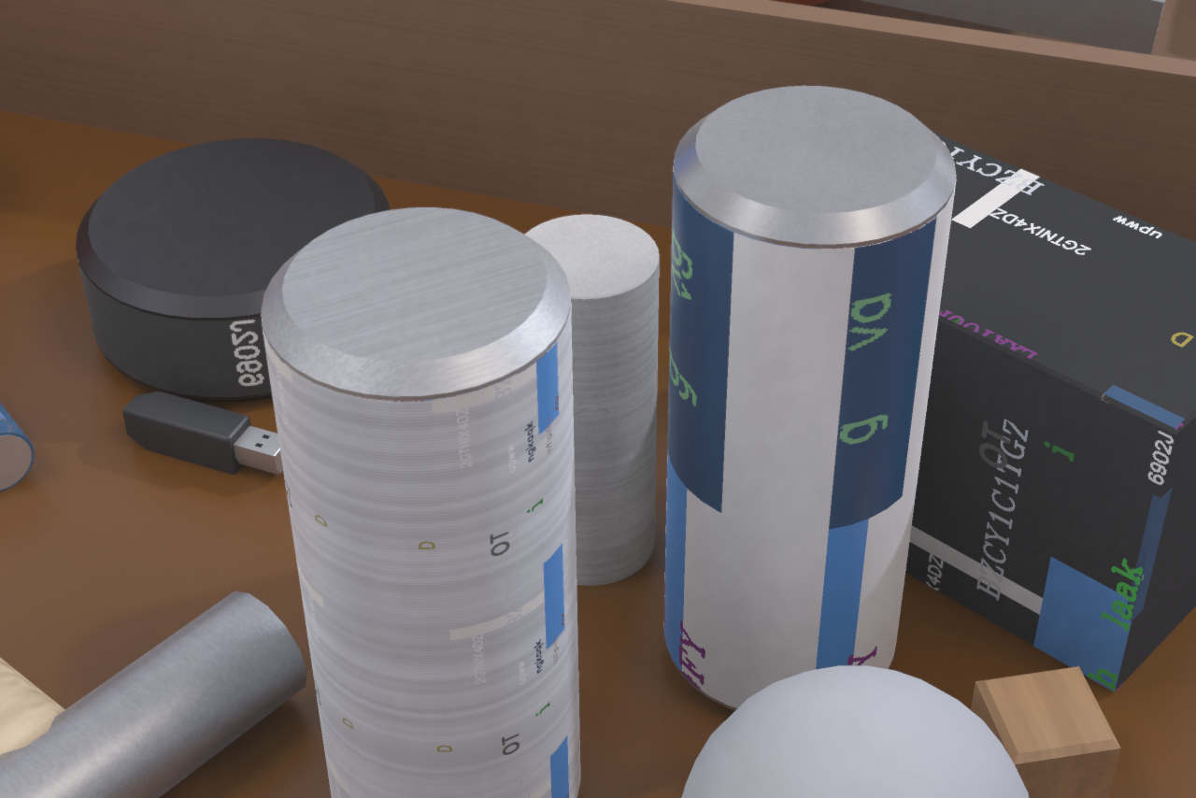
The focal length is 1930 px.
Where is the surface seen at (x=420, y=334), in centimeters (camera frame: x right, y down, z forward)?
(-2.9, -1.1, 31.7)

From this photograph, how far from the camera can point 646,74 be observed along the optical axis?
1.798 ft

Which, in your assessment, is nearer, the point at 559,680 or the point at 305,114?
the point at 559,680

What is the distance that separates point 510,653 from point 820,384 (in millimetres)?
77

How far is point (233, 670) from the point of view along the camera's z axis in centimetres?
40.9

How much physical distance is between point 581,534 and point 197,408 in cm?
11.2

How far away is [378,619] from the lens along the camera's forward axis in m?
0.344

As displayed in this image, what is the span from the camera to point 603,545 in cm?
45.2

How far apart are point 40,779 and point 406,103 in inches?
10.34

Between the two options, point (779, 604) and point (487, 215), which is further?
point (487, 215)

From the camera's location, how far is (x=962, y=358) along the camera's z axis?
16.33 inches

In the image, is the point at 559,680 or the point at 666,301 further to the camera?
the point at 666,301

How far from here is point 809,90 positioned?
14.83 inches

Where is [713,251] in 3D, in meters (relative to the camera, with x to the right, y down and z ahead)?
(0.021, -0.027, 0.354)

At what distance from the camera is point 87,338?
0.538 metres

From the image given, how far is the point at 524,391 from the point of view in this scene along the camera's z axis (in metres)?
0.320

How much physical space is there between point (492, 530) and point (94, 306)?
21.9 centimetres
